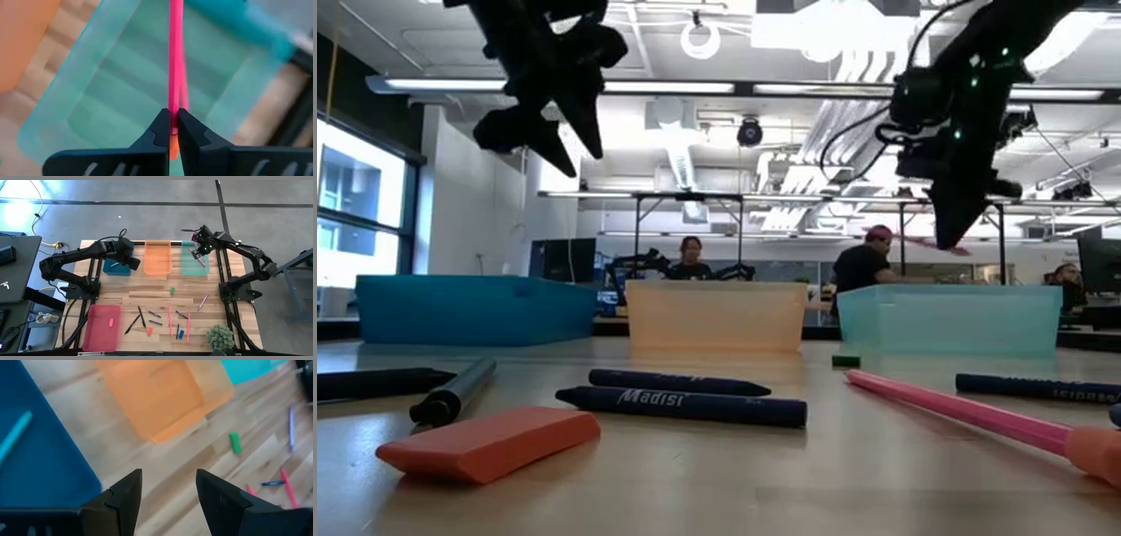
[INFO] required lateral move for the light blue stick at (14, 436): Left.
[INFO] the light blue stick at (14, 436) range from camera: 9 inches.
